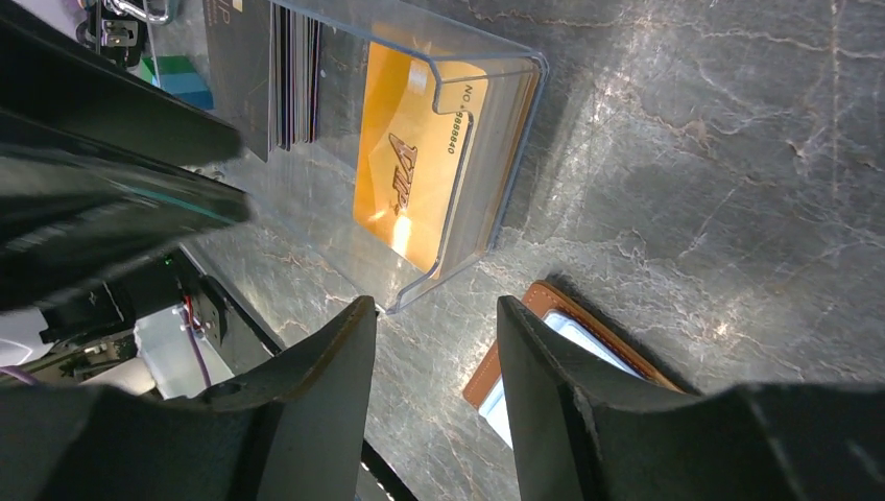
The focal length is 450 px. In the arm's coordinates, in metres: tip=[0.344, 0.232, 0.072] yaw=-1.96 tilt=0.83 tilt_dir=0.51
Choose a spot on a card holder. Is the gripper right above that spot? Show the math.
Card holder: pixel (545, 300)
Where the gripper would land: (533, 247)
Offset right in the picture ≈ 0.012 m
Offset up in the picture ≈ -0.019 m
Picture right, in the arm's axes = (cos(yaw), sin(yaw)) = (cos(-1.96), sin(-1.96)) = (-0.379, -0.925)
Picture up, in the arm's axes = (-sin(yaw), cos(yaw)) = (0.925, -0.379)
Move = offset right × picture right + offset up × picture up = 0.012 × (-0.379, -0.925) + (-0.019) × (0.925, -0.379) = (-0.022, -0.004) m
Goal = tip + move = (0.344, 0.232) + (-0.022, -0.004) = (0.322, 0.228) m
Length of the move = √((-0.022)² + (-0.004)²) = 0.022 m
Lined up (within 0.02 m)? 0.022 ≥ 0.02, so no
